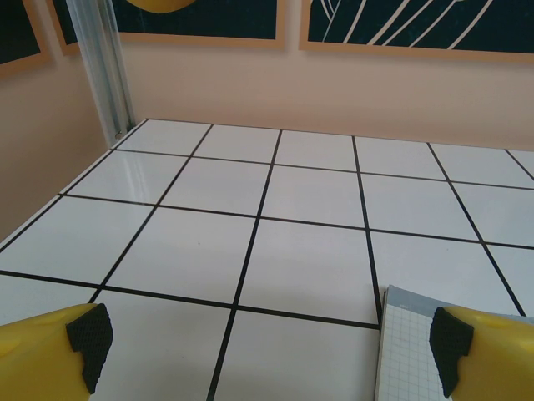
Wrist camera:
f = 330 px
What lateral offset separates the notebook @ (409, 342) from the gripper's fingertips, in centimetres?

9 cm to the right.

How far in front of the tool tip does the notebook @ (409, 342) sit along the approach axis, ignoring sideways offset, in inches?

3 in.

